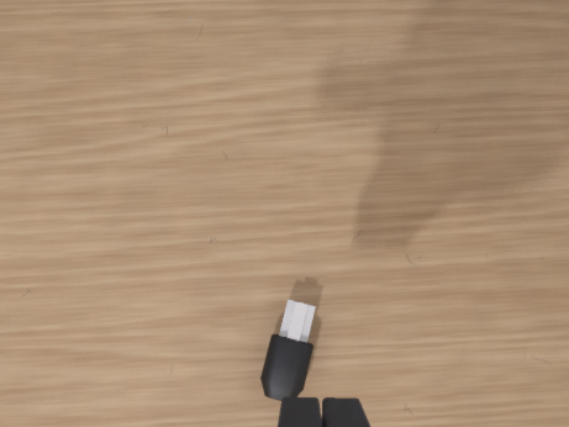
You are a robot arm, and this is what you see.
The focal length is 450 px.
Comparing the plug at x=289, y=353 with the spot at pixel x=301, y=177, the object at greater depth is the spot at pixel x=301, y=177.
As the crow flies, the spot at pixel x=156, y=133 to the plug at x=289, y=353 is 114 millimeters.
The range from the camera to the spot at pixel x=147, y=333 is 187 millimeters.
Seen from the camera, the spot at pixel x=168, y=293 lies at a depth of 191 millimeters.
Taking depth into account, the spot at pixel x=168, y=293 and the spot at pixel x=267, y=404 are 62 millimeters apart.
